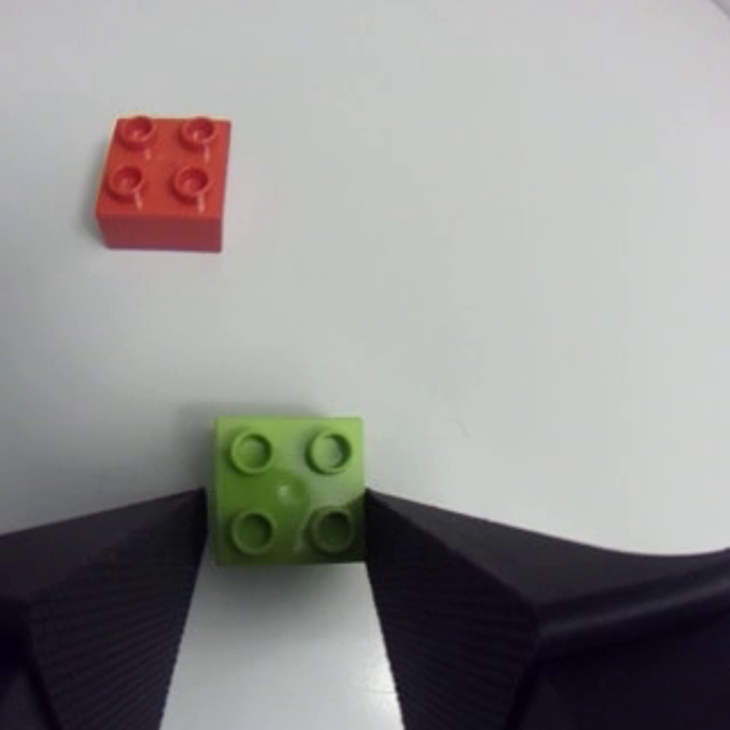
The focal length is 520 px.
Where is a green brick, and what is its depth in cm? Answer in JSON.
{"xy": [290, 489], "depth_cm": 9.9}
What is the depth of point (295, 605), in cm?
11.5
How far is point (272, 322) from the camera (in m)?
0.13
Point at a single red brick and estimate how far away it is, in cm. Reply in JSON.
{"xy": [165, 176], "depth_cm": 11.8}
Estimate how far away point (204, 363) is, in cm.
12.7
